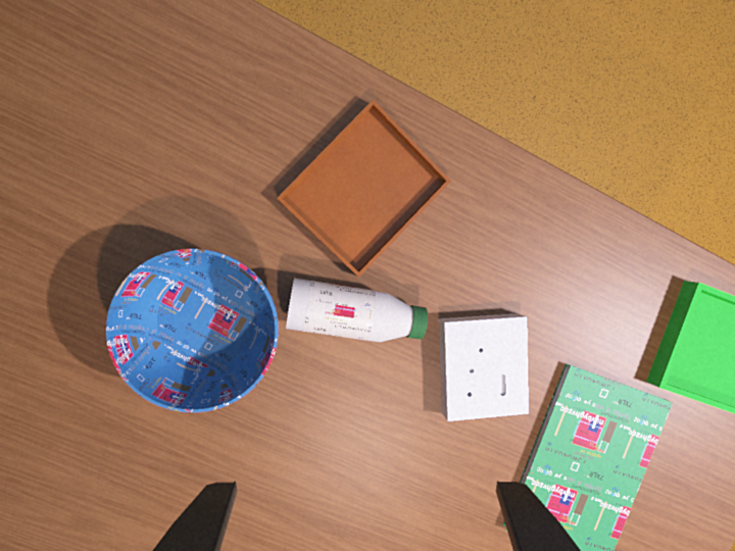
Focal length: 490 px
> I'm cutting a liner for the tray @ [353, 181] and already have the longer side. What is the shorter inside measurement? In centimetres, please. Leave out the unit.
9.5
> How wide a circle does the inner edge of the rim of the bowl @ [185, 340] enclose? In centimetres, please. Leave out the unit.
12.7
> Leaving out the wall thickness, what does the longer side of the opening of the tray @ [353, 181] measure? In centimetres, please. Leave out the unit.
11.7
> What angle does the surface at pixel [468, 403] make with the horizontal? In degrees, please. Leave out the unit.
0
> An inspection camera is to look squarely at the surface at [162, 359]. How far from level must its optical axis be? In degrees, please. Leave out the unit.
38
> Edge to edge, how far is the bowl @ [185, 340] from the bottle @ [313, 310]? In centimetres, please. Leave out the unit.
0.8
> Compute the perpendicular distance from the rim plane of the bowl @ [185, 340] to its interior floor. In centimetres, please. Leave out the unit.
5.2
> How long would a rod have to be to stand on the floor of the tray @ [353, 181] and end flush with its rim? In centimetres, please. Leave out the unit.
1.2
